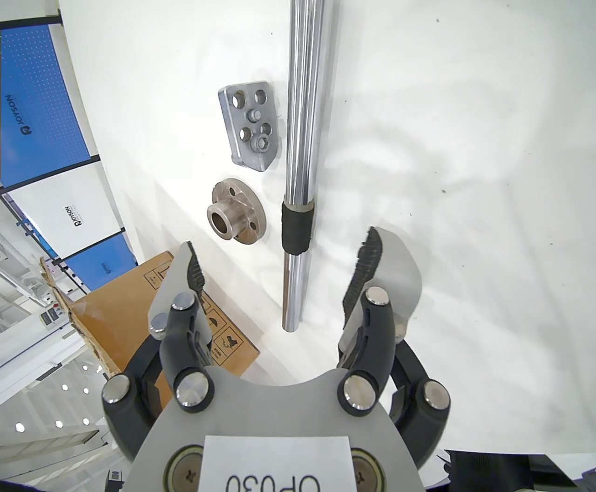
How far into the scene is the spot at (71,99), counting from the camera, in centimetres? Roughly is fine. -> 205
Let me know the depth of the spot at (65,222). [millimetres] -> 2776
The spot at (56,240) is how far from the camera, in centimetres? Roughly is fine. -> 282
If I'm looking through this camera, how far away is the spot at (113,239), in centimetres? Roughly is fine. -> 349
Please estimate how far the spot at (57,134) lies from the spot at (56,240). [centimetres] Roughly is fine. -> 148
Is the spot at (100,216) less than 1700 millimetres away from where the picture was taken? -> No.
